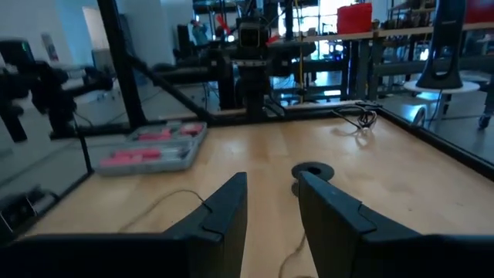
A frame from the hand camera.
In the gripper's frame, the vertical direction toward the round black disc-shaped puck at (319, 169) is down.
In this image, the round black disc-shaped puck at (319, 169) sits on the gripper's right.
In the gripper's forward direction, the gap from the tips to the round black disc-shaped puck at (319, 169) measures 26.0 cm.
